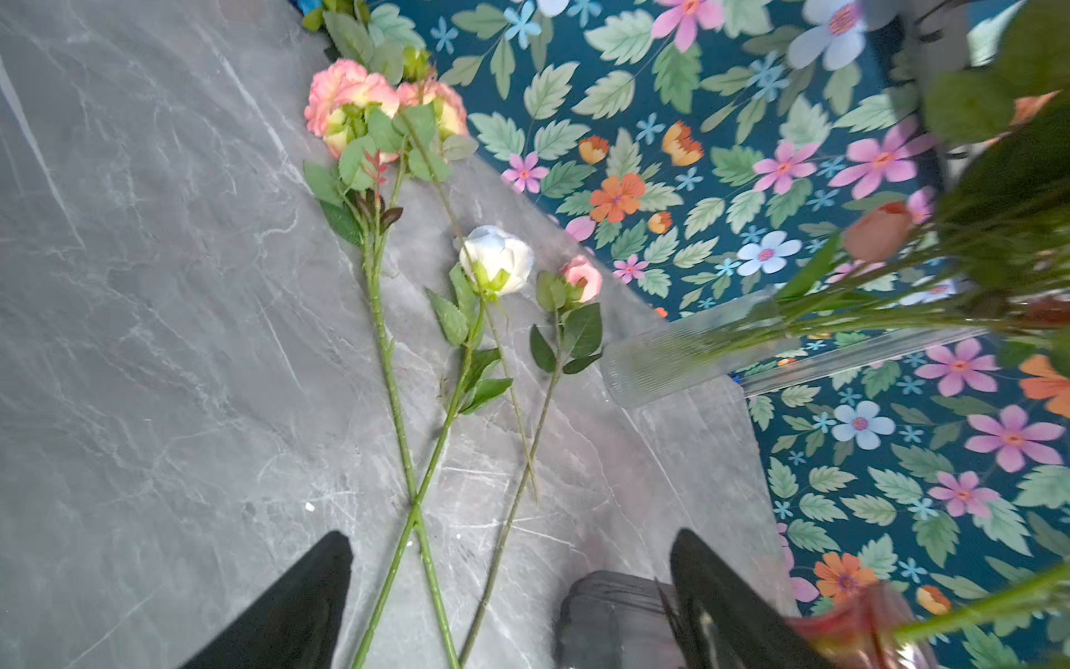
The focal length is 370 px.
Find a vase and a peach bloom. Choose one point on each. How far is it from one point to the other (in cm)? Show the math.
Vase: at (733, 335), depth ≈ 39.6 cm
Peach bloom: at (581, 275), depth ≈ 45.6 cm
Difference across the image ≈ 16.8 cm
Depth difference = 45.6 − 39.6 = 6.0 cm
Straight-line distance = √(difference across the image² + depth difference²) = √(16.8² + 6.0²) = 17.8 cm
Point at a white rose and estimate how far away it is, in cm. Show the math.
Pixel: (496, 249)
Edges: (463, 245), (527, 277)
Span in the image = √((527 − 463)² + (277 − 245)²) = 72 px
True span ≈ 6.8 cm
Distance = focal length × true span ÷ span in the image = 370 × 6.8 ÷ 72 = 34.9 cm
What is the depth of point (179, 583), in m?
0.18
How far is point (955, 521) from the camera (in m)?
0.60
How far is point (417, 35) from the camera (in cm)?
39.8
